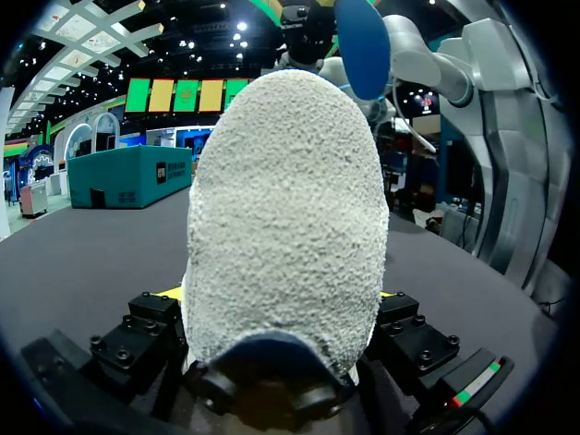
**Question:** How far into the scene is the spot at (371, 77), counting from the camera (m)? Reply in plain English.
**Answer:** The estimated depth of the spot at (371, 77) from the camera is 0.175 m.

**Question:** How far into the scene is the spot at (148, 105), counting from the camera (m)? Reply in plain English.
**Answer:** The estimated depth of the spot at (148, 105) from the camera is 3.543 m.

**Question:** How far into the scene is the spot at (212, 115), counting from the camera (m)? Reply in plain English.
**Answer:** The estimated depth of the spot at (212, 115) from the camera is 4.575 m.

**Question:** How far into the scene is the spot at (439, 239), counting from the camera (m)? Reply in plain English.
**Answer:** The estimated depth of the spot at (439, 239) from the camera is 0.298 m.

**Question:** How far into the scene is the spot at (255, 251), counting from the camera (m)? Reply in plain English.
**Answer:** The estimated depth of the spot at (255, 251) from the camera is 0.051 m.

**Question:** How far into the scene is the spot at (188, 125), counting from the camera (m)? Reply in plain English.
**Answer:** The estimated depth of the spot at (188, 125) from the camera is 4.351 m.

